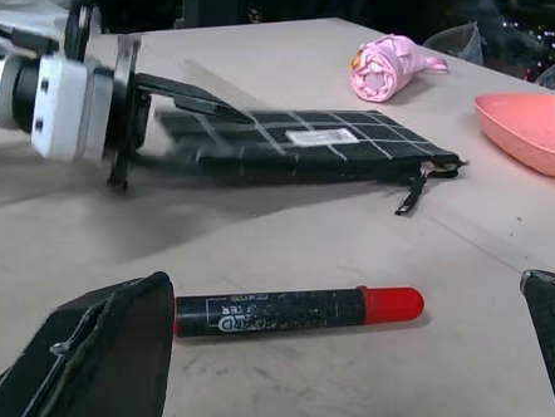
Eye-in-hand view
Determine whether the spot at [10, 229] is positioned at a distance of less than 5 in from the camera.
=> no
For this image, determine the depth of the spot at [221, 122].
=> around 14.8 in
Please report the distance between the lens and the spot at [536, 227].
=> around 12.9 in
